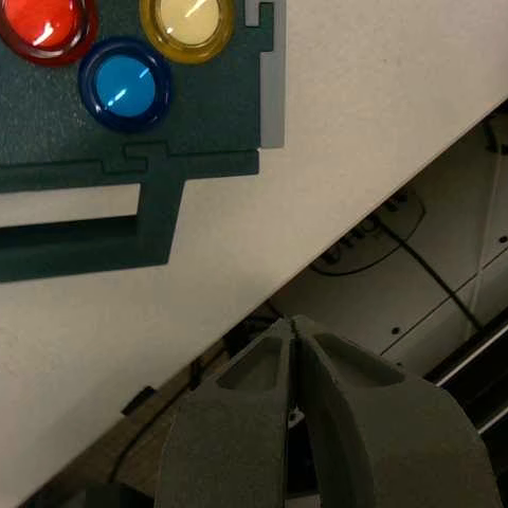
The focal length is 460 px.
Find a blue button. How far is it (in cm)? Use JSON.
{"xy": [124, 82], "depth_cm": 15.9}
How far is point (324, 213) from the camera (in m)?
0.310
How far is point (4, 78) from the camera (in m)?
0.156
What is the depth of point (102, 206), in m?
0.270
